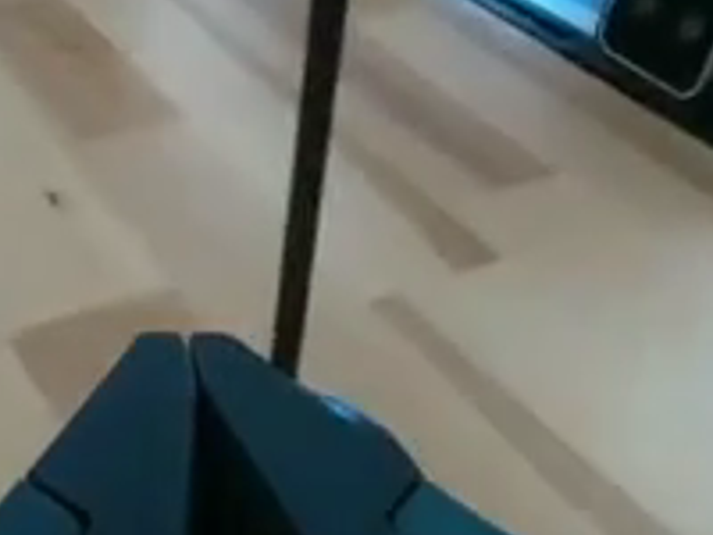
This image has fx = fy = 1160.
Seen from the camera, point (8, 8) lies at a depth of 42.5 centimetres.
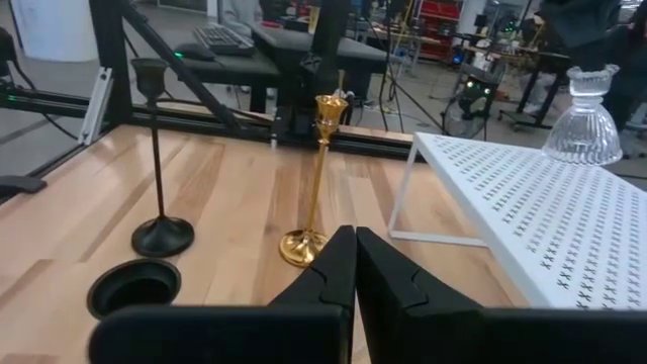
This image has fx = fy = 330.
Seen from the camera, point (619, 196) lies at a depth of 32.2 centimetres.
